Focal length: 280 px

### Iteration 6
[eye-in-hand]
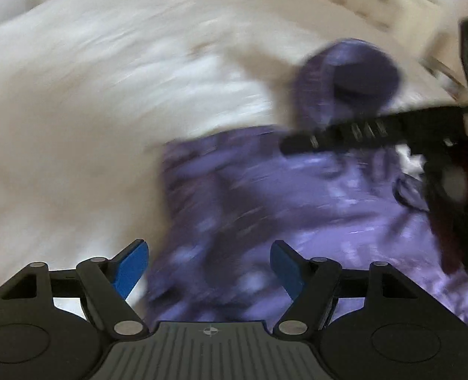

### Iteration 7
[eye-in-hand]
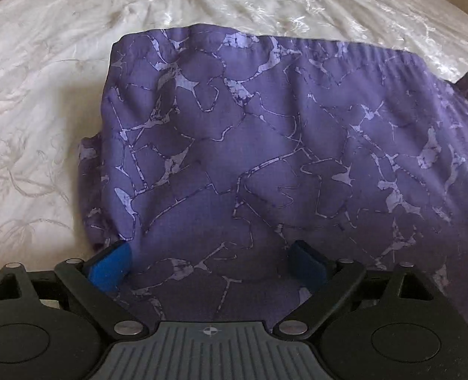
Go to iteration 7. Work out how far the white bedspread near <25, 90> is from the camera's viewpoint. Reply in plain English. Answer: Close to 8.7 inches.
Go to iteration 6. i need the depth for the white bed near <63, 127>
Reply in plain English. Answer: Looks like 9.1 inches.
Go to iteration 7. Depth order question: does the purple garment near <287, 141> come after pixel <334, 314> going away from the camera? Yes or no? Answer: yes
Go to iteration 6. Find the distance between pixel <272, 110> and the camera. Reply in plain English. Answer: Approximately 14.2 inches.
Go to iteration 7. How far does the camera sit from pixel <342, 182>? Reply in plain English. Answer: I'd estimate 5.9 inches.
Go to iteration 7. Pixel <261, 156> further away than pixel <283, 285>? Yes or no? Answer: yes
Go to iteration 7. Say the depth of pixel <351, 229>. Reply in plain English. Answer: Somewhere near 5.7 inches.
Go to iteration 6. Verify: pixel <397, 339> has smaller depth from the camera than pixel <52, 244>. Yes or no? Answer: yes
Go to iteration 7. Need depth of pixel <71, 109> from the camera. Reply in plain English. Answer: It's about 8.1 inches away.
